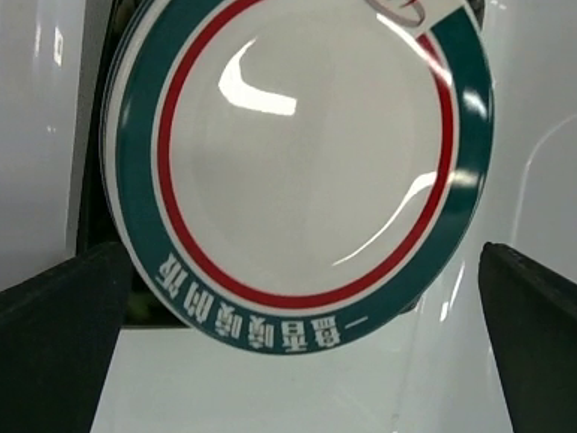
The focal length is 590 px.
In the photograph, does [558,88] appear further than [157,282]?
Yes

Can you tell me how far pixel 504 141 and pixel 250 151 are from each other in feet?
0.612

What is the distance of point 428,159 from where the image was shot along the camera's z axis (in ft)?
0.949

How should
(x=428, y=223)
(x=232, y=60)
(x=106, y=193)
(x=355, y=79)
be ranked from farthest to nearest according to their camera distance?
(x=428, y=223) > (x=355, y=79) > (x=232, y=60) > (x=106, y=193)

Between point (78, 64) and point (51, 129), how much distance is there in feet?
0.048

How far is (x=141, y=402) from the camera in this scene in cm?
30.9

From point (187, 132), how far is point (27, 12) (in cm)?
12.4

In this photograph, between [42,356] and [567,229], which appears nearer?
[42,356]

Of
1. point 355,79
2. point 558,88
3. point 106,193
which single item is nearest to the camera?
point 106,193

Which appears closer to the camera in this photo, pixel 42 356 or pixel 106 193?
pixel 42 356

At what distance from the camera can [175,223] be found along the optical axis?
0.239 metres

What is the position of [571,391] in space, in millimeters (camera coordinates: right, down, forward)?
(46, 29, 93)

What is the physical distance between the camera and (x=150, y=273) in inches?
9.10

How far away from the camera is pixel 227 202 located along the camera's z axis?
0.261m

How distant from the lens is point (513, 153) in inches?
14.10

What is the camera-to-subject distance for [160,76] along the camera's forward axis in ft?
0.721

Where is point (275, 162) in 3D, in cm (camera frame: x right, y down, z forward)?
(-0.5, -2.5, 26.5)

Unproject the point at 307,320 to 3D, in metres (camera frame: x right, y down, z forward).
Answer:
(0.009, 0.049, 0.280)

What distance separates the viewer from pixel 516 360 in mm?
121

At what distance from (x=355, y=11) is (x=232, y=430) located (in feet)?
0.783

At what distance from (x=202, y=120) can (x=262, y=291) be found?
8.2 cm

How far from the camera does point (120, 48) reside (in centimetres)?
21.5

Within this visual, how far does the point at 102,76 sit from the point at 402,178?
5.82 inches
